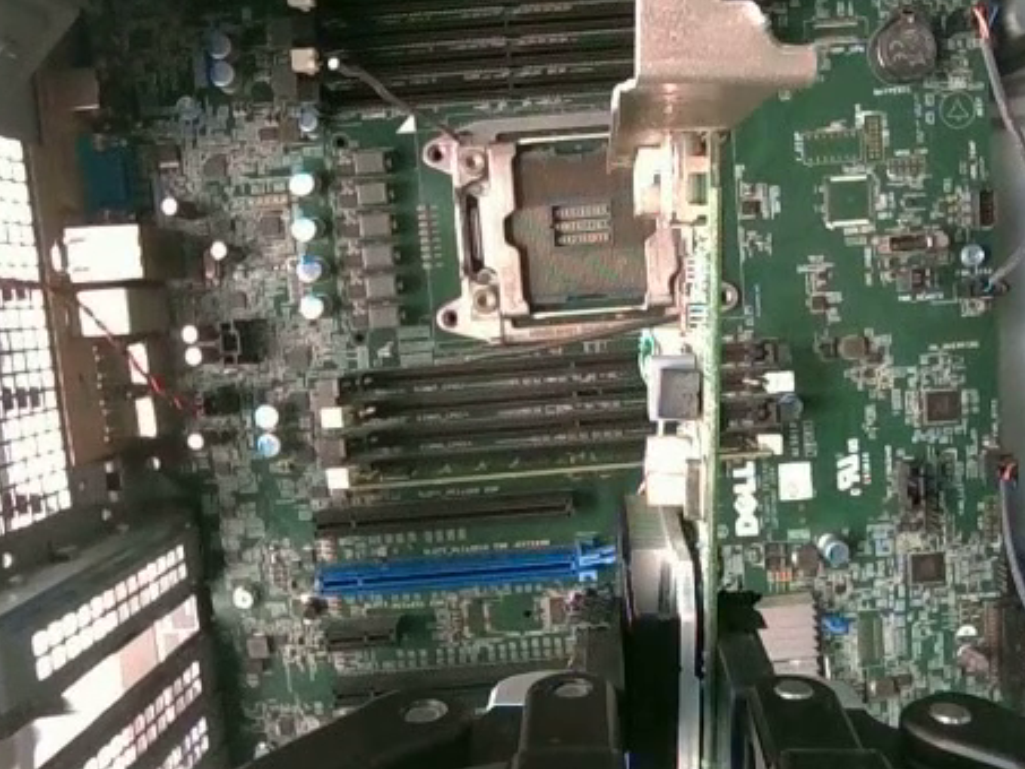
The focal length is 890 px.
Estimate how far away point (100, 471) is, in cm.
28.4
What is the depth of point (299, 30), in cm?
28.4
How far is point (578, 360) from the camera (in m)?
0.306
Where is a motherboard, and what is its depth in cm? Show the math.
Pixel: (428, 344)
Endpoints: (146, 370), (989, 321)
Apparent size = √((989 − 146)² + (370 − 321)²) = 844 px
Actual size ≈ 28.8 cm
Distance = focal length × actual size / apparent size = 890 × 28.8 / 844 = 30.4 cm
